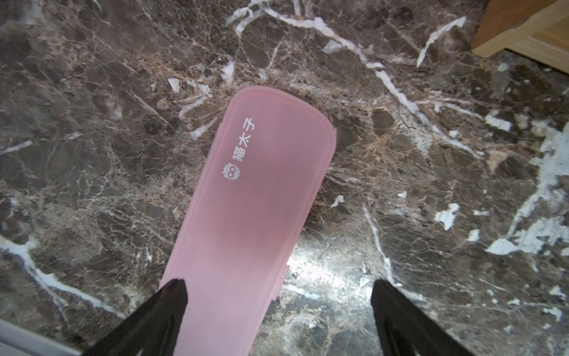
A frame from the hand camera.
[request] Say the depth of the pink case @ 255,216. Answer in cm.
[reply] 13
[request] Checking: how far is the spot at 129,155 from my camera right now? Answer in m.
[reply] 0.15
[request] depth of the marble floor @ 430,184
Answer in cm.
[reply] 14
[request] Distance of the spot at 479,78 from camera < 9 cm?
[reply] No.
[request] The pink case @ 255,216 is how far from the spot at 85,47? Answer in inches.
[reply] 7
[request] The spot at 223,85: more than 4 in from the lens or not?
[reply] Yes.
